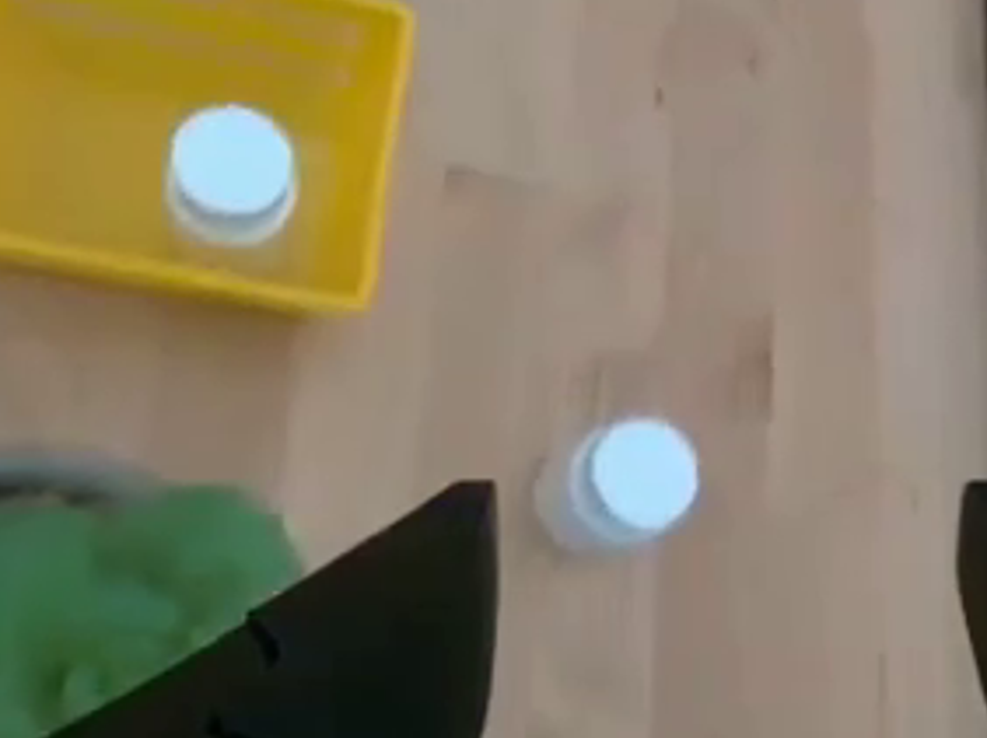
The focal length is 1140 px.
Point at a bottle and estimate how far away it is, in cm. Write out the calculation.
Pixel: (621, 487)
Edges: (591, 432), (648, 545)
Size in the image = √((648 - 591)² + (545 - 432)²) = 127 px
Physical size ≈ 4.2 cm
Distance from the camera = focal length × physical size / size in the image = 1140 × 4.2 / 127 = 37.7 cm
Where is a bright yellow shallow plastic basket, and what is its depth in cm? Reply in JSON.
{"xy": [85, 29], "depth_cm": 40.1}
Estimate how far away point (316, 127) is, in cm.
43.1
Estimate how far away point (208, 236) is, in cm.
35.3
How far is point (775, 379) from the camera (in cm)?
46.6
